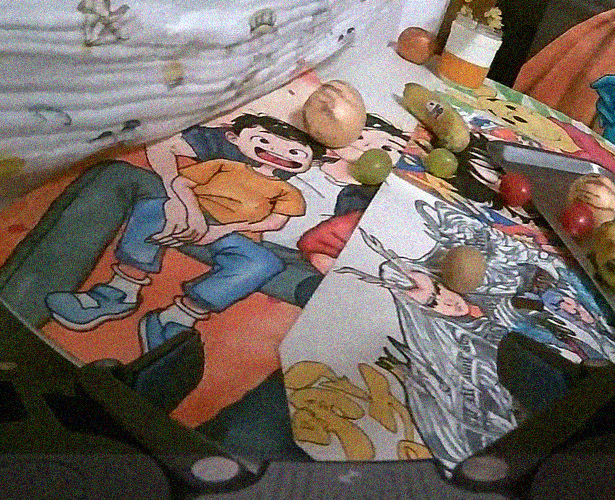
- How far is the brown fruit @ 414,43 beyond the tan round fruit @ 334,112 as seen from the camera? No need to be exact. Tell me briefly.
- 33 cm farther.
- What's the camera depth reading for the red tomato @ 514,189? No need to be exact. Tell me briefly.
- Around 36 cm.
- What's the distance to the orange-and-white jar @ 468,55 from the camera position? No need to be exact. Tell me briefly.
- Estimated at 61 cm.
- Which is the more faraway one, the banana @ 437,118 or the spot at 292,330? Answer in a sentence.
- The banana @ 437,118 is the more distant one.
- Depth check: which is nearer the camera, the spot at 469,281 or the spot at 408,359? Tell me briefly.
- Closer: the spot at 408,359
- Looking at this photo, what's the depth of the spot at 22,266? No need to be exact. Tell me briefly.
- Roughly 18 cm from the viewpoint.
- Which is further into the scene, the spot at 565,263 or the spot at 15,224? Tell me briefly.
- The spot at 565,263, I'd say.
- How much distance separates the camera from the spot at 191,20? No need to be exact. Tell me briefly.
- Depth: 22 cm.
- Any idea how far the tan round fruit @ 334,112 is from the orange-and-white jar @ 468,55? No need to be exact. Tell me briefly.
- Approximately 41 cm.
